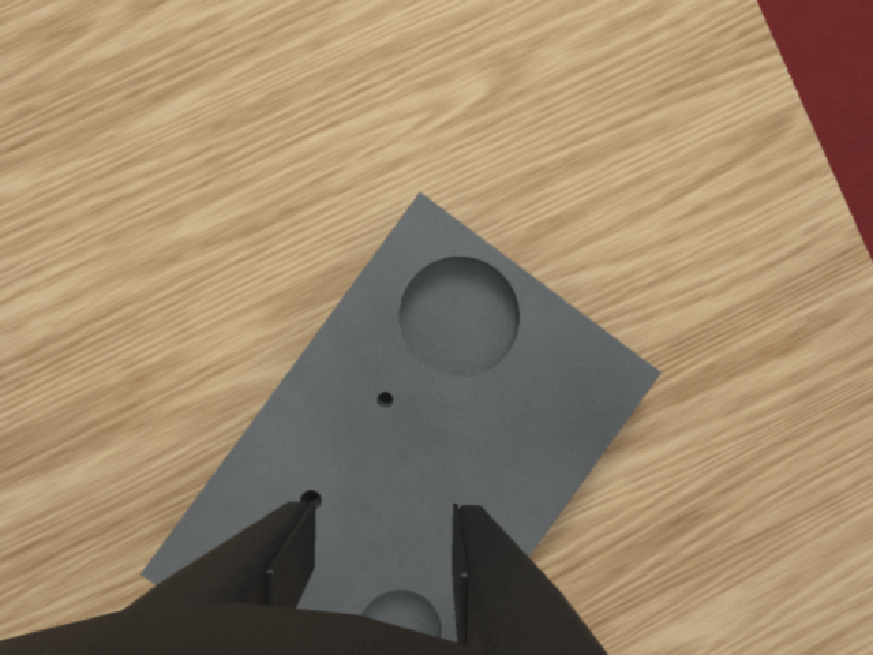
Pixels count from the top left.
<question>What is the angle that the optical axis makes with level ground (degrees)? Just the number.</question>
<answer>86</answer>
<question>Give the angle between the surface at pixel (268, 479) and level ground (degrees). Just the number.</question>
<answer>0</answer>
